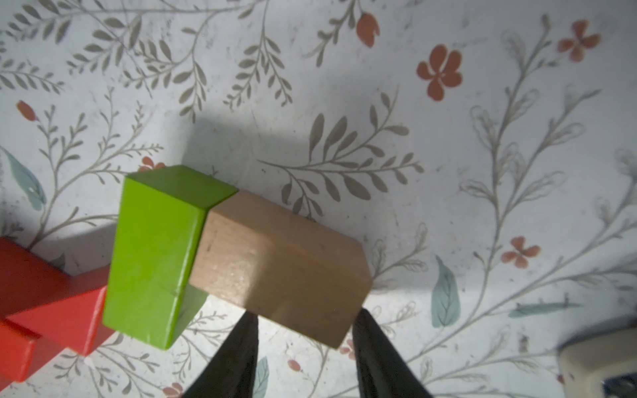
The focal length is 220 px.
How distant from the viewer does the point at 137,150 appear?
10.2 cm

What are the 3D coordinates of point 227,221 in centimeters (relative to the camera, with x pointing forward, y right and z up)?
(7.5, -2.7, -0.8)

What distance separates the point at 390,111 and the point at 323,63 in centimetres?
3.2

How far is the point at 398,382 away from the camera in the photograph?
0.060 metres

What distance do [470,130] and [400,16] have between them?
0.048 metres

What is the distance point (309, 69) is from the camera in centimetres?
8.8

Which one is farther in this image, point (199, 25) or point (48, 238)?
point (48, 238)

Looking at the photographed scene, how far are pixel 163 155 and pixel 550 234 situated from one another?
171 mm

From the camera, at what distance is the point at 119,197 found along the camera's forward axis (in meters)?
0.109

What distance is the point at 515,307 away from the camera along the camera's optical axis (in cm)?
10.2

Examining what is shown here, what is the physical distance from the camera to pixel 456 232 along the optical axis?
0.097 m

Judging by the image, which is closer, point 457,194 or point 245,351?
point 245,351

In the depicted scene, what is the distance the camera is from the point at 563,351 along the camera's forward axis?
10.3 cm

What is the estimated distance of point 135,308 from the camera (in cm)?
8.5

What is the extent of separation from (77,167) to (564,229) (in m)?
0.220

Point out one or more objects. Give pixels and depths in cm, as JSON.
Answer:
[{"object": "green brick", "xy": [155, 255], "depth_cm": 8.0}, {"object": "tan brick", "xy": [275, 268], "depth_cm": 7.7}]

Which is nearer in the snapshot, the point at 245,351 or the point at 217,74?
the point at 245,351

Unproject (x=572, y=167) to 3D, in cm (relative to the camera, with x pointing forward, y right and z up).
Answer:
(8.7, 10.3, 1.0)
